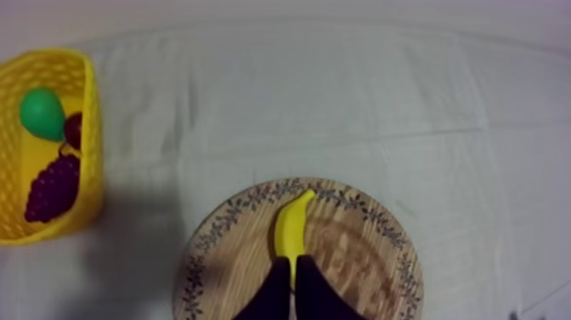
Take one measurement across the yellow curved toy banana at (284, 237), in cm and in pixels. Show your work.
True span ≈ 3.9 cm
Endpoints: (273, 235), (303, 241)
Span in the image = sqrt((303 - 273)^2 + (241 - 235)^2) = 31 px
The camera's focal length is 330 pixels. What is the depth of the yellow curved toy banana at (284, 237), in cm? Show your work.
Depth = focal length * true span / span in the image = 330 * 3.9 / 31 = 41.5 cm
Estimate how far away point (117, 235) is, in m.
0.392
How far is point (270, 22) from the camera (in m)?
0.509
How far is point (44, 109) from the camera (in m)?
0.359
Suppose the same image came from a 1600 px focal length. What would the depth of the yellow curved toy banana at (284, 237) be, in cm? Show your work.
Depth = focal length * true span / span in the image = 1600 * 3.9 / 31 = 201.3 cm
